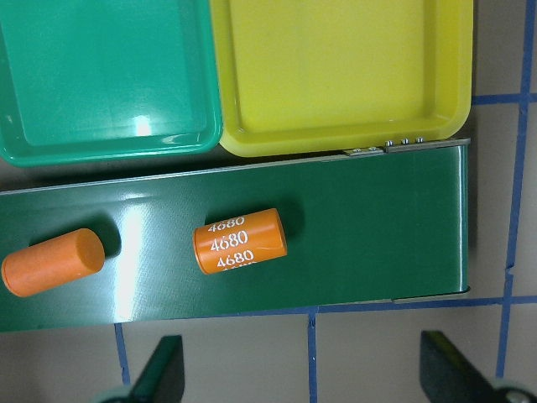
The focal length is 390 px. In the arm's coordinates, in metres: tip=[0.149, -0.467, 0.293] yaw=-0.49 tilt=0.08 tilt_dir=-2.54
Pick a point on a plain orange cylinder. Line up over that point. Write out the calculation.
Plain orange cylinder: pixel (71, 256)
Where the gripper would land: (291, 221)
Error right in the image ≈ -0.208 m
Error up in the image ≈ -0.026 m
Image right, in the arm's axes = (cos(yaw), sin(yaw)) = (cos(-0.49), sin(-0.49)) = (0.882, -0.471)
Image up, in the arm's axes = (-sin(yaw), cos(yaw)) = (0.471, 0.882)
Move = error right × image right + error up × image up = -0.208 × (0.882, -0.471) + (-0.026) × (0.471, 0.882) = (-0.196, 0.075) m
New position = tip + move = (0.149, -0.467) + (-0.196, 0.075) = (-0.047, -0.392) m
Length of the move = √((-0.196)² + 0.075²) = 0.210 m
Lined up before the move (within 0.02 m)? 0.210 ≥ 0.02, so no
